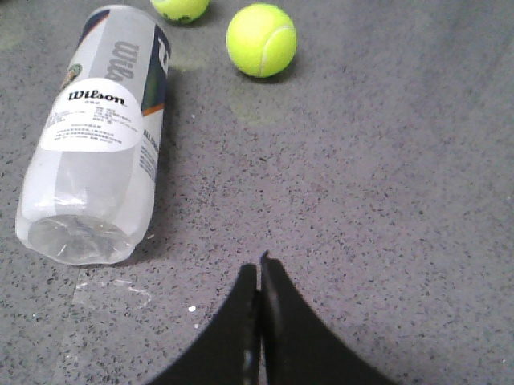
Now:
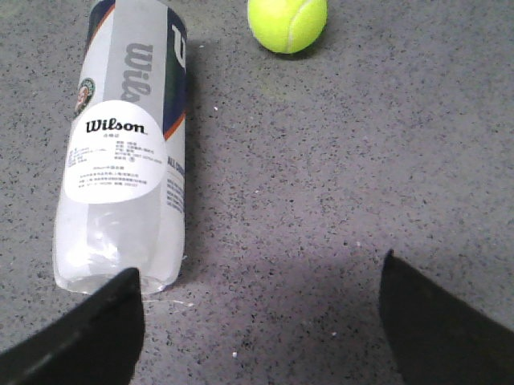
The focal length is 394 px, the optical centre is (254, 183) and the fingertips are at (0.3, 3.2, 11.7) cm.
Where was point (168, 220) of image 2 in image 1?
[139, 178]
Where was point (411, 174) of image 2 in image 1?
[373, 173]
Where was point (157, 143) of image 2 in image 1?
[134, 115]
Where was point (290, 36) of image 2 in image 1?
[263, 57]
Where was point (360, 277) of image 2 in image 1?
[326, 256]
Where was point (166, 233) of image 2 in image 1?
[136, 189]
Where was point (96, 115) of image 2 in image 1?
[80, 88]
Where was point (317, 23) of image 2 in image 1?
[288, 48]
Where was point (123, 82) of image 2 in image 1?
[108, 66]
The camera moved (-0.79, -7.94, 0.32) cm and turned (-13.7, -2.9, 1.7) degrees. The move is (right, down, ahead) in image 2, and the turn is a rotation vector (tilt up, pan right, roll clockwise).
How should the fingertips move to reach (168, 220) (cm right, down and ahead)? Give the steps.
Same point in image 1: (139, 178)
Lens distortion: small
With the camera's turn undone = (139, 178) rotated by (13.7, 2.9, -1.7) degrees = (156, 86)
Parallax in y = 86 − 220 = -134 px
Pixels from centre = 86 − 183 = -97 px
Depth = (focal length × move down − pixels from centre × move ahead) / parallax = (394 × (-7.94) − (-97) × 0.32) / (-134) = (-3128.36 − (-31.04)) / (-134) = -3097.32 / (-134) = 23.1 cm
Right of the camera = (x − centre x) × depth / focal length = (168 − 254) × 23.1 / 394 = -5.0 cm
Down from the camera = (y − centre y) × depth / focal length = (220 − 183) × 23.1 / 394 = 2.2 cm
Offset = (right, down, depth) − fingertips = (-5.0, 2.2, 23.1) − (0.3, 3.2, 11.7) = (-5.3, -1.0, 11.4) cm
Would the fingertips close on that exact spot? no
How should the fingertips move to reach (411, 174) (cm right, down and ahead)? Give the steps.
Same point in image 1: (373, 173)
Lens distortion: small
With the camera's turn undone = (373, 173) rotated by (13.7, 2.9, -1.7) degrees = (398, 71)
Parallax in y = 71 − 174 = -103 px
Pixels from centre = 71 − 183 = -112 px
Depth = (focal length × move down − pixels from centre × move ahead) / parallax = (394 × (-7.94) − (-112) × 0.32) / (-103) = (-3128.36 − (-35.84)) / (-103) = -3092.52 / (-103) = 30.0 cm
Right of the camera = (x − centre x) × depth / focal length = (411 − 254) × 30.0 / 394 = 12.0 cm
Down from the camera = (y − centre y) × depth / focal length = (174 − 183) × 30.0 / 394 = -0.7 cm
Offset = (right, down, depth) − fingertips = (12.0, -0.7, 30.0) − (0.3, 3.2, 11.7) = (11.7, -3.9, 18.3) cm
Would the fingertips close on that exact spot? no
